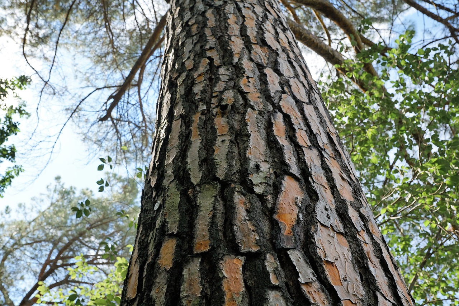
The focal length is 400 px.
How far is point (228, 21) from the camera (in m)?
0.714
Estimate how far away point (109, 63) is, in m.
2.263
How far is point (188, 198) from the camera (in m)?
0.456
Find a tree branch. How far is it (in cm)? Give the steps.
Position in the image: (135, 68)
Opposite edges: (102, 120), (165, 14)
Size in pixels = √((165 - 102)² + (120 - 14)²) = 123 px
True size ≈ 60.0 cm
Depth = focal length × true size / size in pixels = 400 × 60.0 / 123 = 195.1 cm
